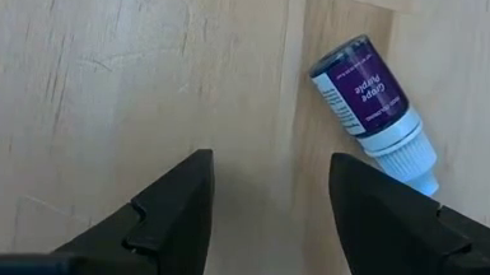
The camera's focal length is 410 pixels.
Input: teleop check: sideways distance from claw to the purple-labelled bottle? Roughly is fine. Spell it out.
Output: One inch to the right
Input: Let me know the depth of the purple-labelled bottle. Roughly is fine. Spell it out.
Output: Four inches
